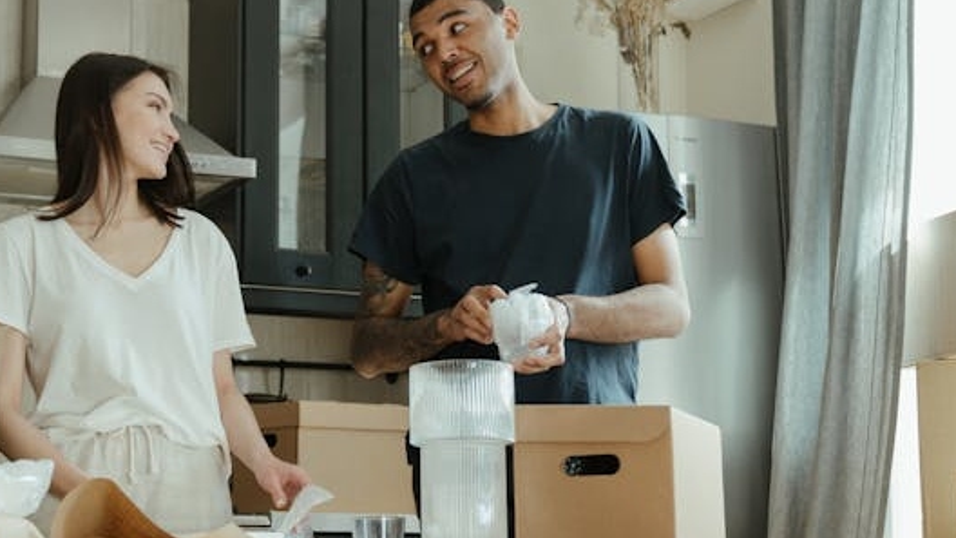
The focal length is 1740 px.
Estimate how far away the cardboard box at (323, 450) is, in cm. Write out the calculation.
Edges: (233, 469), (411, 471)
Real size ≈ 37.8 cm
Apparent size = √((411 − 233)² + (471 − 469)²) = 178 px
Distance from the camera = focal length × real size / apparent size = 1740 × 37.8 / 178 = 369.5 cm
